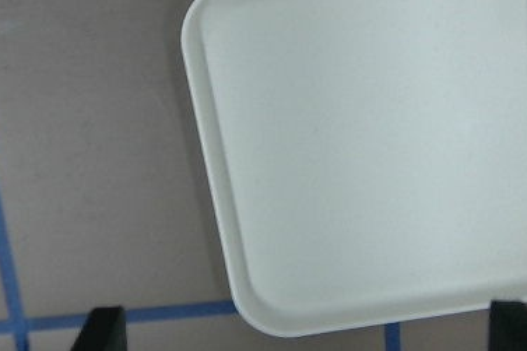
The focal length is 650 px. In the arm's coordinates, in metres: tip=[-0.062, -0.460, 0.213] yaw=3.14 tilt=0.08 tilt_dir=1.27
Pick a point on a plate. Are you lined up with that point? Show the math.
Plate: at (385, 97)
Going straight down, the gripper lands at: (285, 114)
Gap right in the picture ≈ 0.057 m
Gap up in the picture ≈ 0.009 m
Picture right, in the arm's axes = (cos(yaw), sin(yaw)) = (cos(3.14), sin(3.14)) = (-1.000, 0.002)
Picture up, in the arm's axes = (-sin(yaw), cos(yaw)) = (-0.002, -1.000)
Move = gap right * picture right + gap up * picture up = 0.057 * (-1.000, 0.002) + 0.009 * (-0.002, -1.000) = (-0.057, -0.009) m
Target = tip + move = (-0.062, -0.460) + (-0.057, -0.009) = (-0.119, -0.469) m
Length of the move = sqrt((-0.057)^2 + (-0.009)^2) = 0.058 m
Lined up (within 0.02 m)? 0.058 >= 0.02, so no
